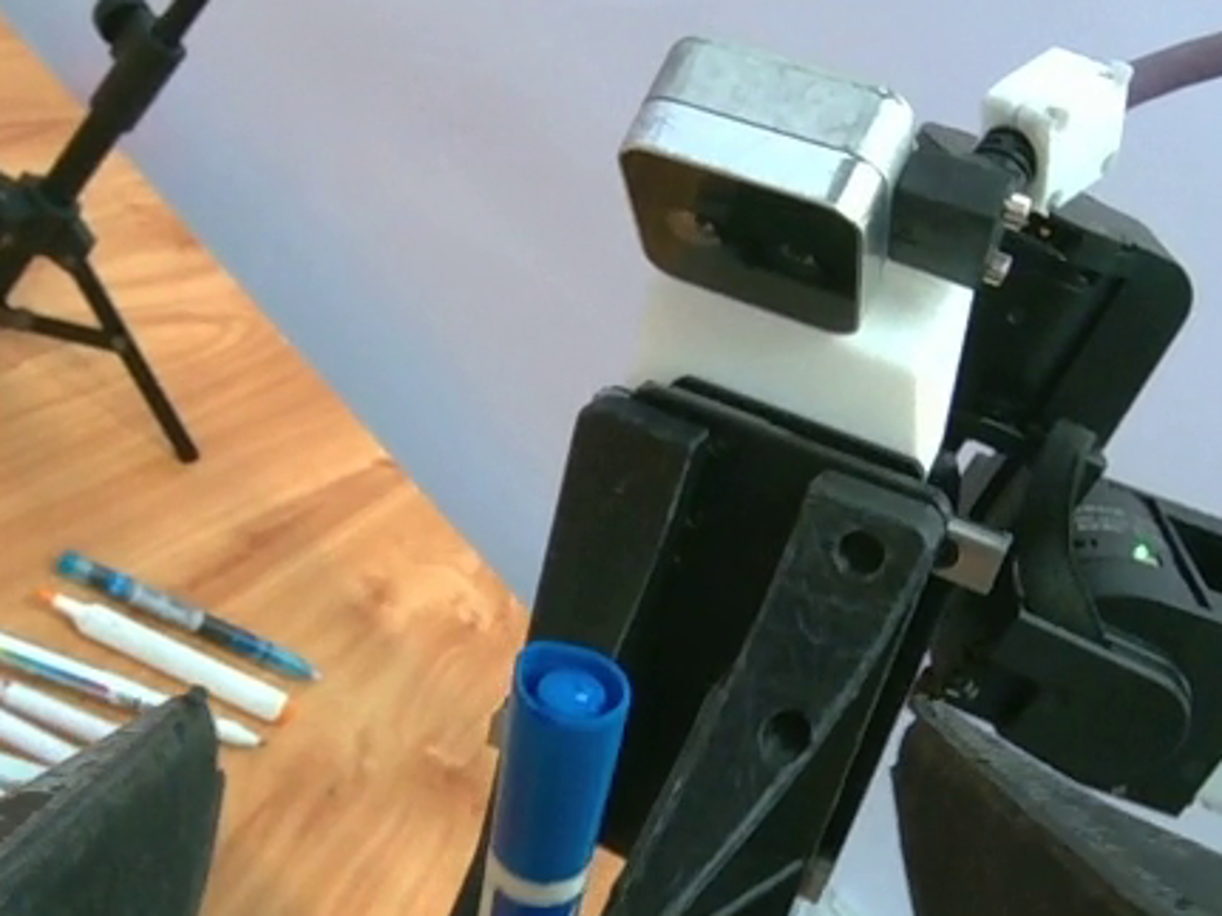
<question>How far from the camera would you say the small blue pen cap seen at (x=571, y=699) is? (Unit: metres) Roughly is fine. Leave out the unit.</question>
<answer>0.16</answer>
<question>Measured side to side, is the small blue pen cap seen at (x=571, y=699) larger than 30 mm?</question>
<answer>Nope</answer>
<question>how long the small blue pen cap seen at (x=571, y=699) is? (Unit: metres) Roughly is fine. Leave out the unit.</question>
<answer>0.03</answer>
